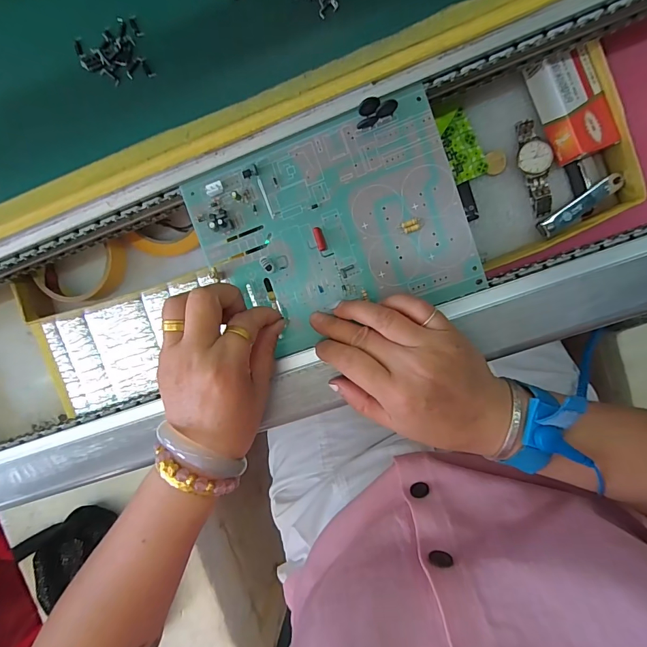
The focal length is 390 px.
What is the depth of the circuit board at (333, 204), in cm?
27.9
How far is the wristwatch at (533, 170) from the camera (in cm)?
33.0
